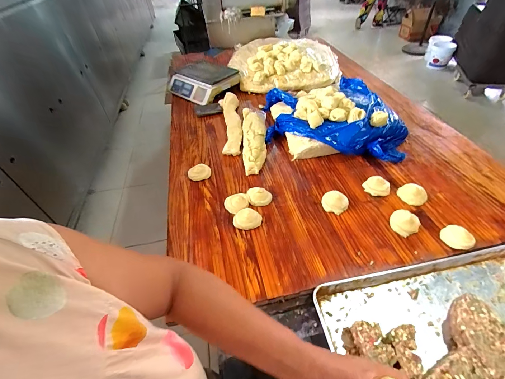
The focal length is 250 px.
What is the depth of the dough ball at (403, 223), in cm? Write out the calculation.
Edges: (389, 224), (420, 224)
True size ≈ 9.3 cm
Size in pixels = 420 - 389 = 31 px
Depth = focal length · true size / size in pixels = 250 · 9.3 / 31 = 75.0 cm
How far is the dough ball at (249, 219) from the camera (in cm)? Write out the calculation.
Edges: (232, 219), (262, 219)
True size ≈ 9.4 cm
Size in pixels = 262 - 232 = 30 px
Depth = focal length · true size / size in pixels = 250 · 9.4 / 30 = 78.3 cm
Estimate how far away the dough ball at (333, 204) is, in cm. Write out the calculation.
Edges: (321, 203), (349, 203)
True size ≈ 9.1 cm
Size in pixels = 349 - 321 = 28 px
Depth = focal length · true size / size in pixels = 250 · 9.1 / 28 = 81.2 cm
